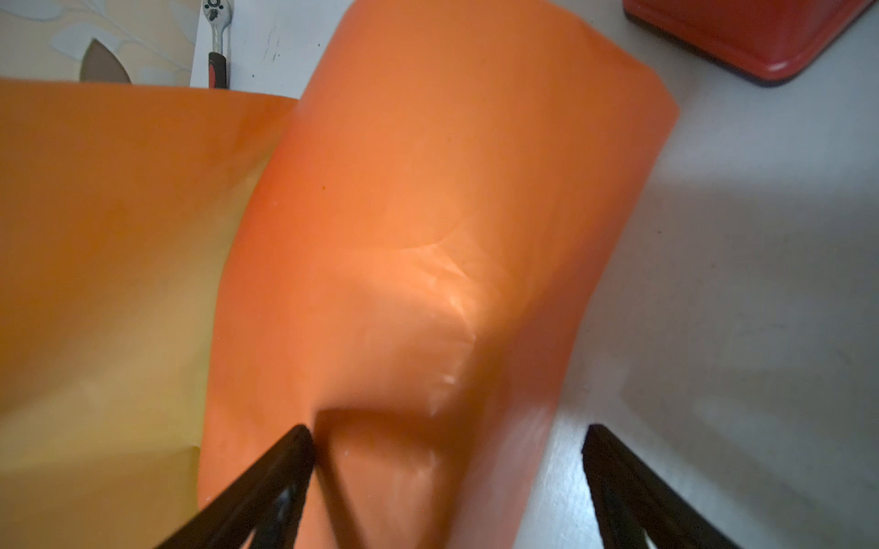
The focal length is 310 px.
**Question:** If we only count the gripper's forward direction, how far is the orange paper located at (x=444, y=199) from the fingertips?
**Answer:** approximately 5 mm

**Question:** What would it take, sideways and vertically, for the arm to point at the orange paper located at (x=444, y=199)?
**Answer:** left: 0 mm, up: 70 mm

